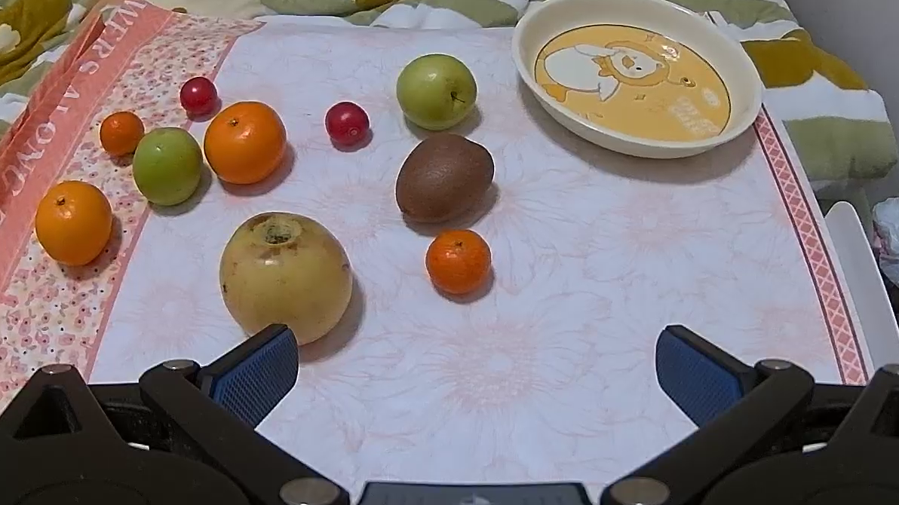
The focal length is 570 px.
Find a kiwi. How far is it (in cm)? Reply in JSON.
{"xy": [443, 185], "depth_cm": 33.1}
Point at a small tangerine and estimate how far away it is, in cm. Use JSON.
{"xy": [458, 262], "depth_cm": 30.4}
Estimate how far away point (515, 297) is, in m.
0.318
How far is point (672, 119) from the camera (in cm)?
41.0
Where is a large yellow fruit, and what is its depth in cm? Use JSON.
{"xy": [285, 277], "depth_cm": 26.0}
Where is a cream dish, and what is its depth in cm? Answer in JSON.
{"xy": [638, 72], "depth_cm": 44.6}
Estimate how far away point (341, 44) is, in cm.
47.3
